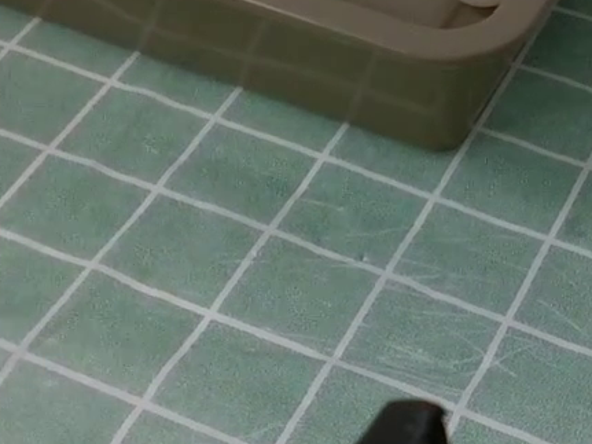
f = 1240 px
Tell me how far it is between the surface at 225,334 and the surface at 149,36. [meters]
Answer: 0.137 m.
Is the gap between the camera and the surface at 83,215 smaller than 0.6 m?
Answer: Yes.
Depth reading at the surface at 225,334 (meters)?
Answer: 0.447 m.
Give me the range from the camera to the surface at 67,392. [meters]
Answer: 0.441 m.
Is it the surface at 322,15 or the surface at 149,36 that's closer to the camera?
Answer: The surface at 322,15.
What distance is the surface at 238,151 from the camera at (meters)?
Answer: 0.498 m.
